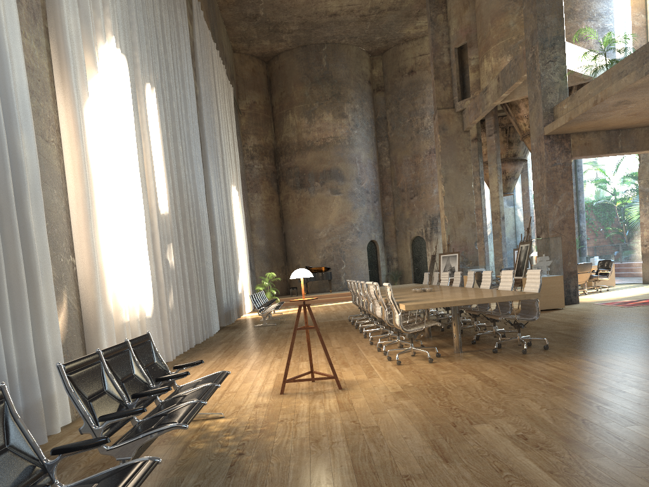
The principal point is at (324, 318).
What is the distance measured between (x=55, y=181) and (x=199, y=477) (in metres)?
3.63

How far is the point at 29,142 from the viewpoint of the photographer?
4685 millimetres

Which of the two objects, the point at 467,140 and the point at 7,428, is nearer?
the point at 7,428

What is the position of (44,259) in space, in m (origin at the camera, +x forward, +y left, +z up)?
(4.78, 2.41, 0.51)

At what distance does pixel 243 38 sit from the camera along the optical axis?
78.7 feet

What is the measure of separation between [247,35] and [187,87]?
44.1ft

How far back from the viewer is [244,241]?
807 inches

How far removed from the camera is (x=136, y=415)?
319 centimetres

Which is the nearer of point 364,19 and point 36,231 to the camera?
point 36,231

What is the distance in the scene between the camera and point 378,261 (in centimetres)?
2714

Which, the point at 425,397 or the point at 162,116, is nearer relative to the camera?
the point at 425,397

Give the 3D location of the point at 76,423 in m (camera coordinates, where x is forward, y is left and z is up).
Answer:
(5.32, 2.37, -1.00)

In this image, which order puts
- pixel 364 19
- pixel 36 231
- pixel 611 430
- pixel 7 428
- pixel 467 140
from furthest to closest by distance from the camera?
pixel 364 19 > pixel 467 140 > pixel 36 231 > pixel 611 430 > pixel 7 428

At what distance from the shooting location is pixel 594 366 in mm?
5775

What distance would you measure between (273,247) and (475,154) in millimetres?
10502

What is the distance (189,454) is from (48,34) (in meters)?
4.60

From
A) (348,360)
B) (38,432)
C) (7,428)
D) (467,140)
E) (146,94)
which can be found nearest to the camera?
(7,428)

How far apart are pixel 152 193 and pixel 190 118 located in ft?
15.1

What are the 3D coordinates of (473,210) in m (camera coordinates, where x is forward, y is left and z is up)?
(19.52, -5.21, 3.81)

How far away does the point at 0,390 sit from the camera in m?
2.54

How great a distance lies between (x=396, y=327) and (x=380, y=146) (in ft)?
72.2

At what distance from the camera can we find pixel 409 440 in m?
3.88

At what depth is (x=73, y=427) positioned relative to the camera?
516 centimetres
